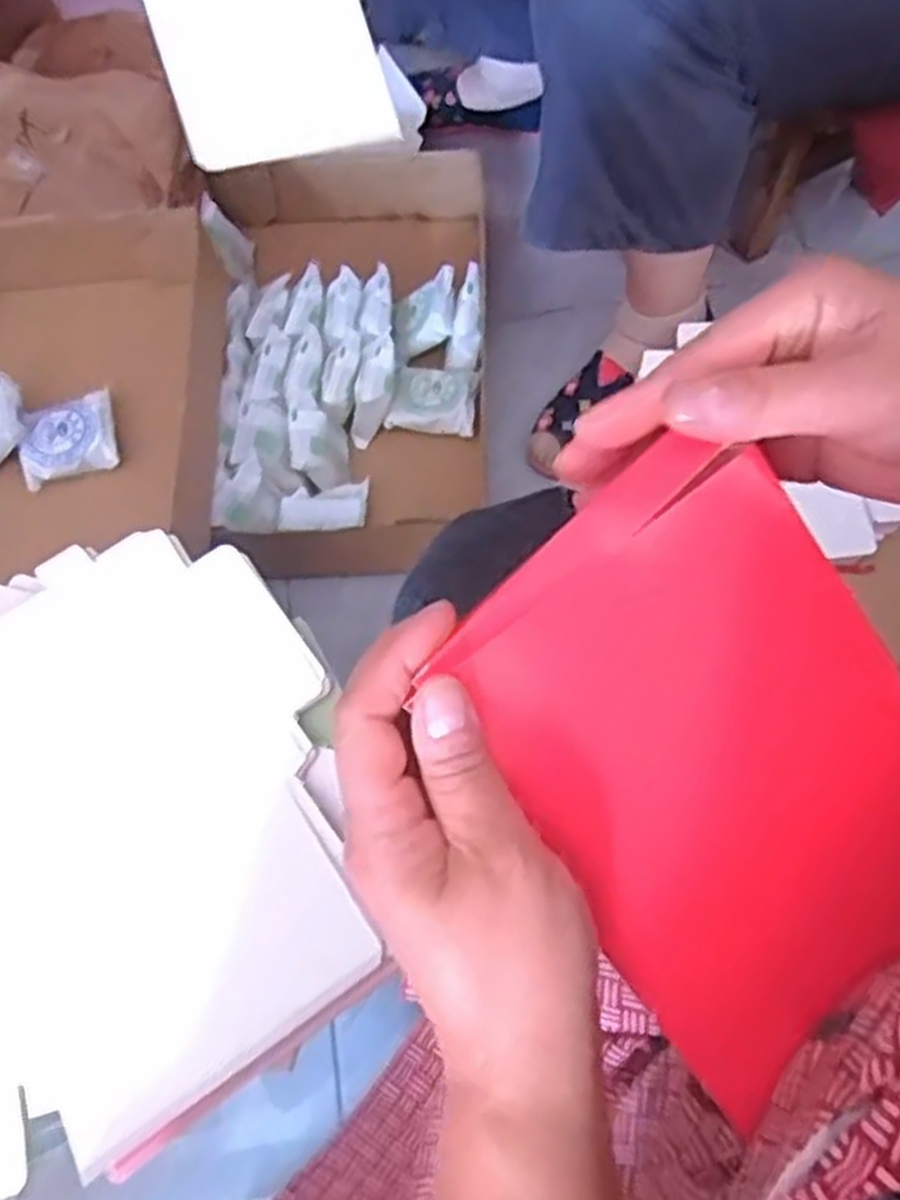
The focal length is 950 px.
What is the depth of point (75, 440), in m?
0.82
